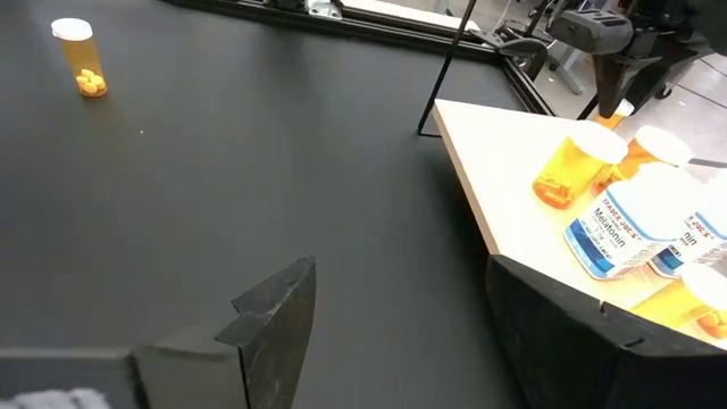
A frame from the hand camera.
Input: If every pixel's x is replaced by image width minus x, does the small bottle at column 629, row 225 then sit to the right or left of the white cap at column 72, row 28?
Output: left
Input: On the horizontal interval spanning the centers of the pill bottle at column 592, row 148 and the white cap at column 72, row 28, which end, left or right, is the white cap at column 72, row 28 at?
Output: left
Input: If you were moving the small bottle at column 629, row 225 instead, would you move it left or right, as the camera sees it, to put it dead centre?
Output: left
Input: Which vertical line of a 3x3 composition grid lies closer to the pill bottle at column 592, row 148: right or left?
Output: right
